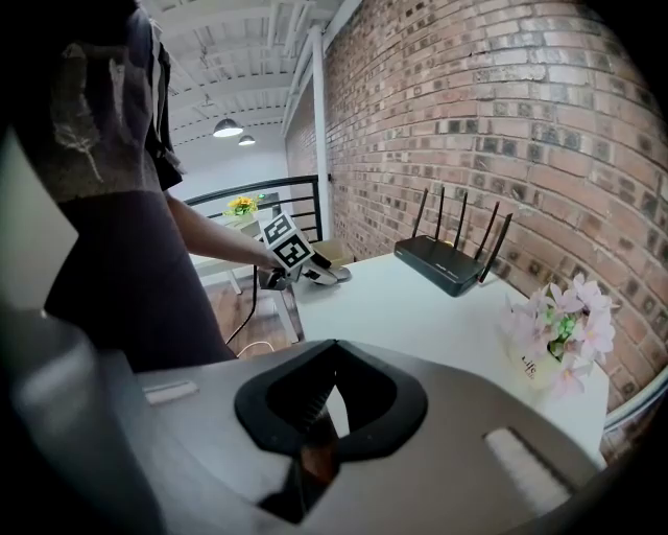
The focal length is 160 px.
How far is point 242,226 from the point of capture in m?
0.658

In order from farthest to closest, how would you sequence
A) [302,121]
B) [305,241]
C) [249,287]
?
[302,121], [249,287], [305,241]

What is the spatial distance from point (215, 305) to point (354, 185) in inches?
67.43

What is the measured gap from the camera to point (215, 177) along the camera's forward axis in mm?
3352

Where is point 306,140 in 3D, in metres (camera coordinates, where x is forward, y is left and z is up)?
(2.042, 0.497, 1.885)

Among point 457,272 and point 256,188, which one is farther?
point 256,188

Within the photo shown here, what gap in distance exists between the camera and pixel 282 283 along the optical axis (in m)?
0.336

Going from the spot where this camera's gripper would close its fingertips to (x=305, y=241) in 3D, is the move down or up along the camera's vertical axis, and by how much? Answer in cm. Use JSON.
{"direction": "up", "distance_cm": 9.1}

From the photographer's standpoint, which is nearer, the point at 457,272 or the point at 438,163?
the point at 457,272

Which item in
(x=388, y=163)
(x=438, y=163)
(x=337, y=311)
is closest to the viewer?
(x=337, y=311)

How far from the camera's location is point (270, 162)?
12.567 ft

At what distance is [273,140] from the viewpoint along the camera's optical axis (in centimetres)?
357.2

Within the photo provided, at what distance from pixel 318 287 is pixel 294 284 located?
0.067m

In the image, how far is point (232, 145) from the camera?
3177 mm

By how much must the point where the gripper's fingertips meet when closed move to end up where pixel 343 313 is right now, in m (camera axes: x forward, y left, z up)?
(0.221, -0.018, -0.056)

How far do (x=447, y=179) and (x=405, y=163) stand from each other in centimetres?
24.7

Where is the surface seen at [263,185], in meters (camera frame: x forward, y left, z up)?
(1.358, 0.730, 0.755)

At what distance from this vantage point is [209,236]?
0.246 m

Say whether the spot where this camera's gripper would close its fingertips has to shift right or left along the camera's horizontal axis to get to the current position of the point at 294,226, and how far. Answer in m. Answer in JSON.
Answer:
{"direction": "left", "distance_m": 0.068}

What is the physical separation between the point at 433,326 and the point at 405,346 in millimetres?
81

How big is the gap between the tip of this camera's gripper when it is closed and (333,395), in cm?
16.7

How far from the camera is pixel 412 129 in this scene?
21.02 inches

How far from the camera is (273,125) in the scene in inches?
132.00

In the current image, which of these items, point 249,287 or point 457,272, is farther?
point 249,287

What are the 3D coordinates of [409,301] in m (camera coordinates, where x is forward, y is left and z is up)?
(0.346, -0.166, -0.090)

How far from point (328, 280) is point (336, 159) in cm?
140.7

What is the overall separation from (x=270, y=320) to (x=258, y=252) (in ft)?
3.613
